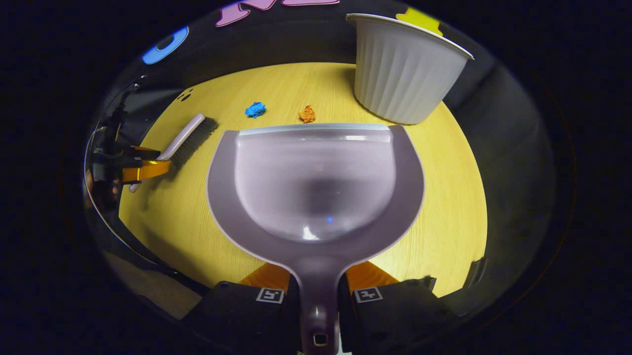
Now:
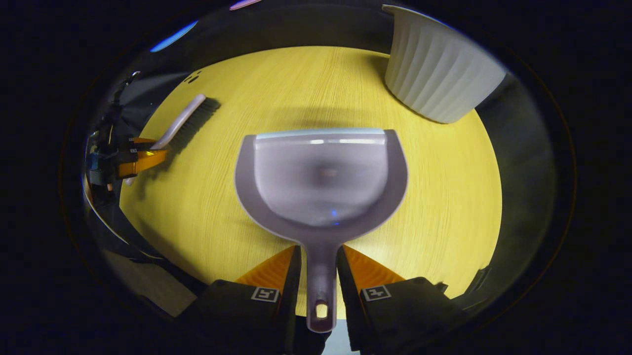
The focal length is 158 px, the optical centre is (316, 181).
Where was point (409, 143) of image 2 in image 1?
hidden
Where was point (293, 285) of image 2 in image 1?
on the gripper
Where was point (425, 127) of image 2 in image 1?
hidden
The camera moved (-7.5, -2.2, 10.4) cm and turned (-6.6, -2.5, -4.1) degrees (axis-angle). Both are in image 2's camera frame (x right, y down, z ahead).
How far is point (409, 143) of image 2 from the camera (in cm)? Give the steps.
Same point in image 1: hidden, so can't triangulate
Depth ≈ 19.3 cm
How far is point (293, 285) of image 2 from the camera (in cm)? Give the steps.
Same point in image 1: it moves with the camera, so can't triangulate
Depth ≈ 8.2 cm
